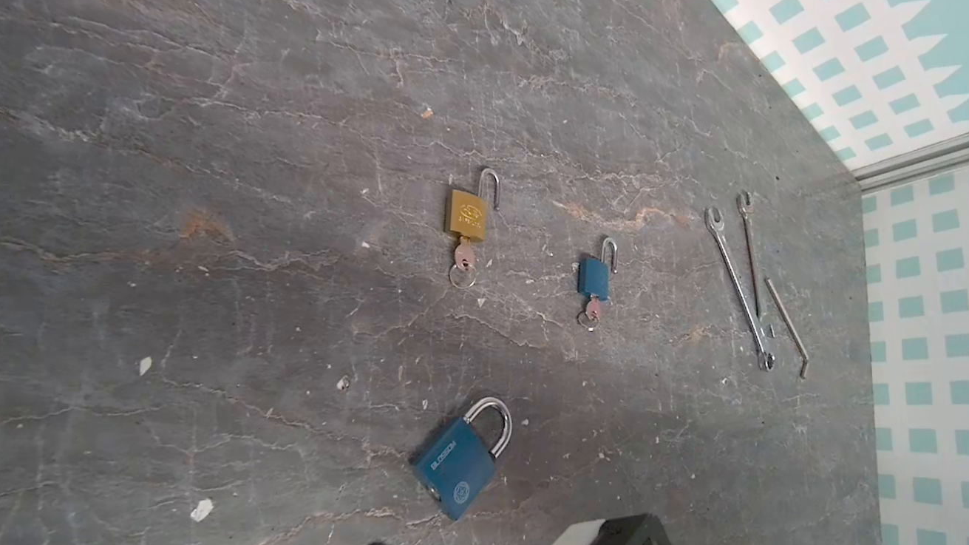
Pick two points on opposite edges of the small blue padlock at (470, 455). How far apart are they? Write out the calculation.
True span ≈ 3.7 cm
Opposite edges: (444, 431), (492, 474)
Apparent span = √((492 - 444)² + (474 - 431)²) = 64 px
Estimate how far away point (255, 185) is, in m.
0.235
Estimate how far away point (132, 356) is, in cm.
19.7
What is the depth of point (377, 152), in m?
0.277
